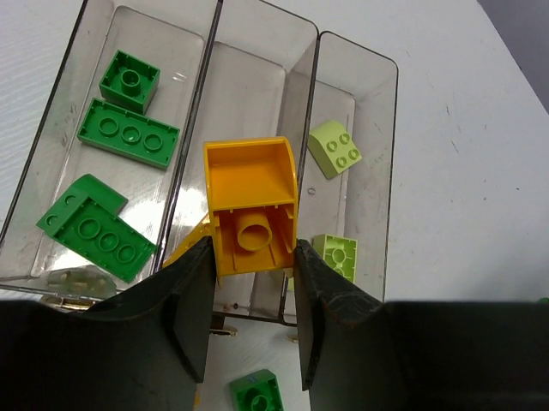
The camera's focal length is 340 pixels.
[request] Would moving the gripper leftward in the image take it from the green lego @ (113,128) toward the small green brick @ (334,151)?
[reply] No.
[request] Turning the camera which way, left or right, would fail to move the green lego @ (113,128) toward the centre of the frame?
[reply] Right.
